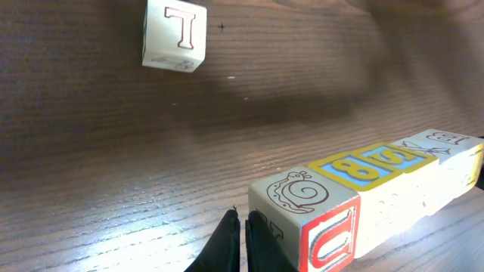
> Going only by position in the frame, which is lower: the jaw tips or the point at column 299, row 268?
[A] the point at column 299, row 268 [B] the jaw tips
A
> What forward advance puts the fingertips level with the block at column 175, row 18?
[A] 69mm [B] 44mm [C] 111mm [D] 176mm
A
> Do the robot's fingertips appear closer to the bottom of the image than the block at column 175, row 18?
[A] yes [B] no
A
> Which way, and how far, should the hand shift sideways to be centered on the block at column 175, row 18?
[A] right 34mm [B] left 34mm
B
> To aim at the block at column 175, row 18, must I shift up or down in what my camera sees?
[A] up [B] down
A
